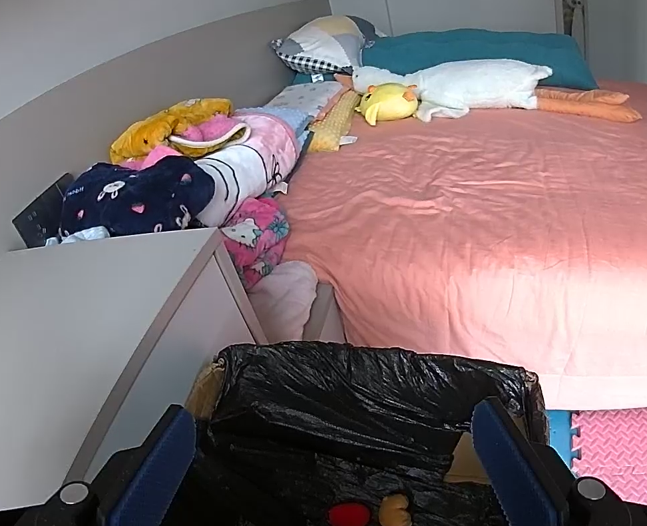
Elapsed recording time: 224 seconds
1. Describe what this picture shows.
A robot gripper is held over a box lined with a black plastic bag, in front of a bed with salmon-pink bedding, pillows, plush toys and a pile of colorful clothes or blankets.
2. How much farther from the viewer is the pink sheet @ column 564, row 223 than the point at column 513, row 504?
67.7cm
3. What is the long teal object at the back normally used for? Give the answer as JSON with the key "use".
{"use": "resting the head on while lying in bed"}
4. I'd like to know the distance between the pink sheet @ column 564, row 223 and the black trash bag @ column 365, row 383.
63.9cm
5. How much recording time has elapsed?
224 seconds
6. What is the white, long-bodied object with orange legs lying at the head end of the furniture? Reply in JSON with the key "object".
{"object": "plush bird toy"}
